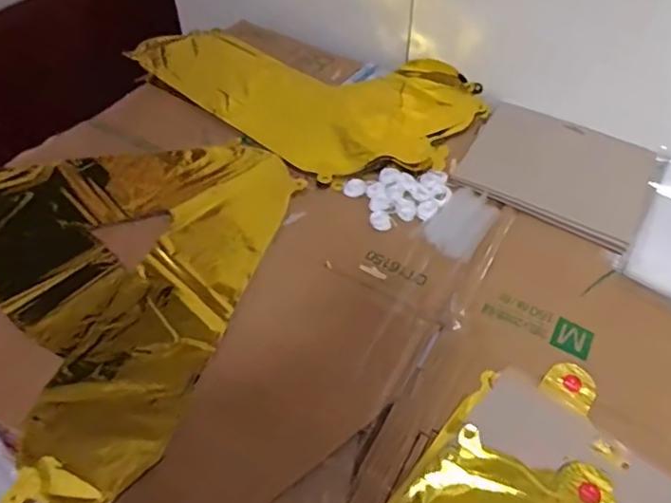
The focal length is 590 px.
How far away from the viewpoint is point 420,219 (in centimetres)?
60.3

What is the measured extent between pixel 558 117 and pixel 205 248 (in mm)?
465

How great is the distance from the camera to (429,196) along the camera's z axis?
62.3 cm

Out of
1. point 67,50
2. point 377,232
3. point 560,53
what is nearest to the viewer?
point 377,232

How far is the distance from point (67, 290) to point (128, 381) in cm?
11.1

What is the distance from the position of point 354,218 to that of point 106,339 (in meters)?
0.250

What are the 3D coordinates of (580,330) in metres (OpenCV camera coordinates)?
(0.220, 0.071, 0.522)

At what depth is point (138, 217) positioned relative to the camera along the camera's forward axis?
23.93 inches

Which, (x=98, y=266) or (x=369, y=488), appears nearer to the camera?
(x=369, y=488)

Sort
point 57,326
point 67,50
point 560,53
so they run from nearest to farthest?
point 57,326, point 560,53, point 67,50

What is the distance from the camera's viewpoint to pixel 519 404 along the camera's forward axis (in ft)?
1.551

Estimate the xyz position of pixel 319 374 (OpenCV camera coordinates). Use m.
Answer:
(-0.011, 0.099, 0.496)

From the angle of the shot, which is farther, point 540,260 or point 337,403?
point 540,260

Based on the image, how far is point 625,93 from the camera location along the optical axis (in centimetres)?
67.5

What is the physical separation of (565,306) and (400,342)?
0.530ft

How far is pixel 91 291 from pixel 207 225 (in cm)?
11.8

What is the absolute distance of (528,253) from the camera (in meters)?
0.574

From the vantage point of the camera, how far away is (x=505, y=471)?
0.436 metres

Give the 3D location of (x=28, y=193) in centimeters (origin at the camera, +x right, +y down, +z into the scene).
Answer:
(-30.9, -6.1, 63.1)

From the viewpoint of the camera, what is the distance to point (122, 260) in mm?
576

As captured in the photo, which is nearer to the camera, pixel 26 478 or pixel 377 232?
pixel 26 478

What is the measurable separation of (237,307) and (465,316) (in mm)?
203

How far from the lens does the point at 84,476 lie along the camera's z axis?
459 mm
